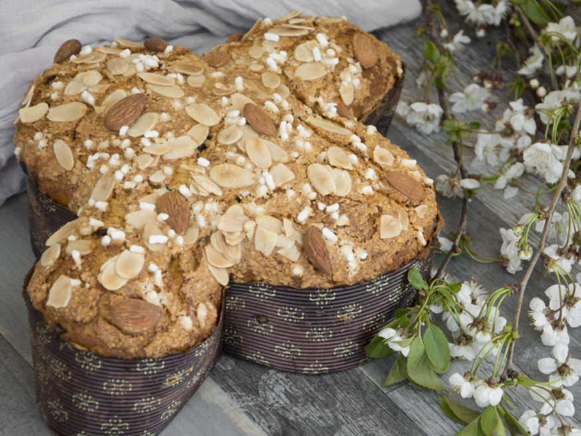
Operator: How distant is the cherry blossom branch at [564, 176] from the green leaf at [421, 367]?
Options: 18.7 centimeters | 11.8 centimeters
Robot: 11.8 centimeters
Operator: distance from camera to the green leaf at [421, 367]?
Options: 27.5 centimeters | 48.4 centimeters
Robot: 48.4 centimeters
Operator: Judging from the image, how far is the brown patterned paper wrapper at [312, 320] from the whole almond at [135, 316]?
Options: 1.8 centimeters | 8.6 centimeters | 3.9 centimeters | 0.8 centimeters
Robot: 8.6 centimeters
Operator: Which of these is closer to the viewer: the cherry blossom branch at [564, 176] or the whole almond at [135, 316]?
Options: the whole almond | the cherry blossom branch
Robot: the whole almond
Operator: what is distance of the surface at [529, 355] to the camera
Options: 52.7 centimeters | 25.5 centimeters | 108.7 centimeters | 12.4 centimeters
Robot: 52.7 centimeters
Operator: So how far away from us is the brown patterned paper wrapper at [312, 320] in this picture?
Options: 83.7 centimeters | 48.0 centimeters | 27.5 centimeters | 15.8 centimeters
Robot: 48.0 centimeters
